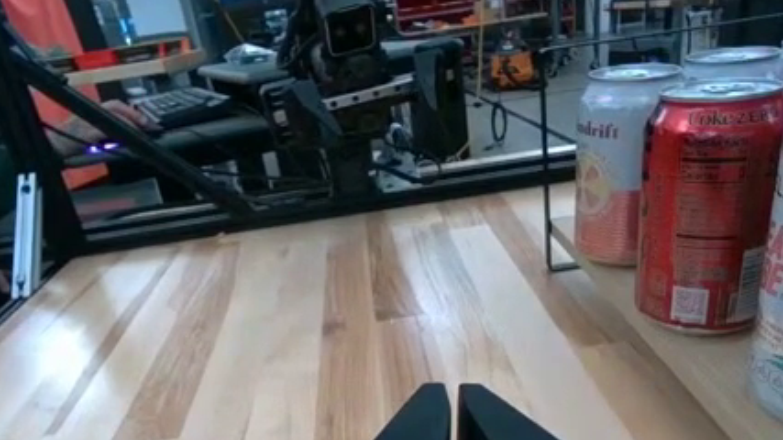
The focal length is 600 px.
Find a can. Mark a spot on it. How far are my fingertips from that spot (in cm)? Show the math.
Where the fingertips would meet: pixel (454, 409), depth ≈ 10.9 cm
Can: pixel (714, 127), depth ≈ 26.5 cm
Forward = object depth − fingertip depth = 26.5 − 10.9 = 15.6 cm
Right of the fingertips ≈ 13.1 cm
Down from the fingertips ≈ -9.9 cm
Total distance = √(forward² + right² + down²) = √(15.6² + 13.1² + (-9.9)²) = 22.6 cm
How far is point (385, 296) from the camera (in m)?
0.51
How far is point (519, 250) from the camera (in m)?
0.55
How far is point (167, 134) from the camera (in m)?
1.30
